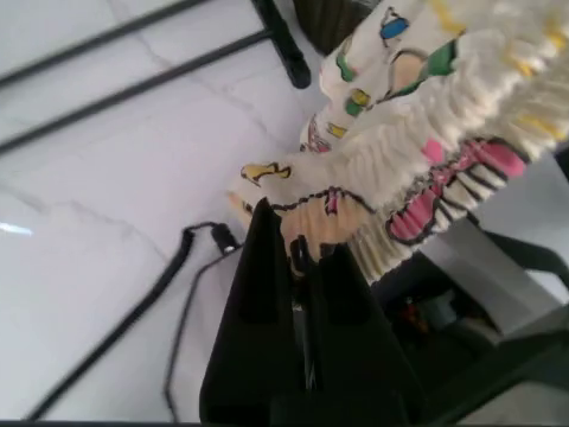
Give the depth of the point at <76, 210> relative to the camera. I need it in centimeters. 72
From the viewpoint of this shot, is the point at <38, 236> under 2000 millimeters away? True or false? True.
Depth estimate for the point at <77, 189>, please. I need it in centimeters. 73
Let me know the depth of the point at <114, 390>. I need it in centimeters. 66
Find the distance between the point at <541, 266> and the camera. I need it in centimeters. 52
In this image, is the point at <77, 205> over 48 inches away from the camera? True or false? False.
